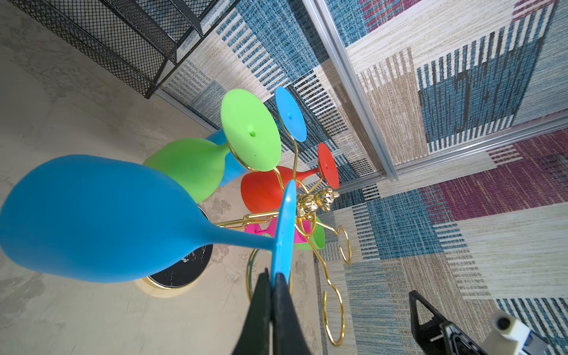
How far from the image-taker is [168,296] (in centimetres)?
35.9

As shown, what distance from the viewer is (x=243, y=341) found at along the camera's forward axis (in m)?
0.058

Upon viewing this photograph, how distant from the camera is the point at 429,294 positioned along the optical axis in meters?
0.617

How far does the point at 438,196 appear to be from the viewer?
2.291ft

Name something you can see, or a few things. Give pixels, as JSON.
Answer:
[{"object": "blue wine glass", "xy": [92, 218]}, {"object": "wine glass rack", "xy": [316, 200]}]

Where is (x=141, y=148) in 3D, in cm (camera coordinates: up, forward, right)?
(4.4, 40.2, -26.4)

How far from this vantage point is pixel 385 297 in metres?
0.681

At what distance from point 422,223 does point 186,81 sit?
857 mm

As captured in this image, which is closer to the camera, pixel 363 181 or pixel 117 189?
pixel 117 189

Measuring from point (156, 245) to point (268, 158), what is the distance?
10.9 centimetres

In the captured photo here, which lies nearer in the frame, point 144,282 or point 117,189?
point 117,189

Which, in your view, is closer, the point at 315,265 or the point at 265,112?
the point at 265,112

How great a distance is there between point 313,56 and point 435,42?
0.828 feet

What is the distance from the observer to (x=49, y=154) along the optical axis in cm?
29.2

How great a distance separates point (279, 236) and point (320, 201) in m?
0.140

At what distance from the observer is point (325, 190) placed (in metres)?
0.216

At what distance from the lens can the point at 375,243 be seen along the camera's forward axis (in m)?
0.763

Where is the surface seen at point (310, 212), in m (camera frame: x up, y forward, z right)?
(-0.043, 0.227, 0.043)
